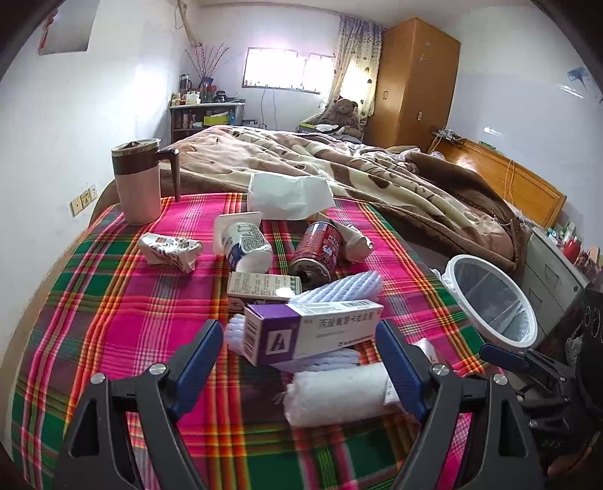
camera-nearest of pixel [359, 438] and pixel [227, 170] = pixel [359, 438]
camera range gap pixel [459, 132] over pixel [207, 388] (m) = 1.348
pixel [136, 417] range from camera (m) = 0.121
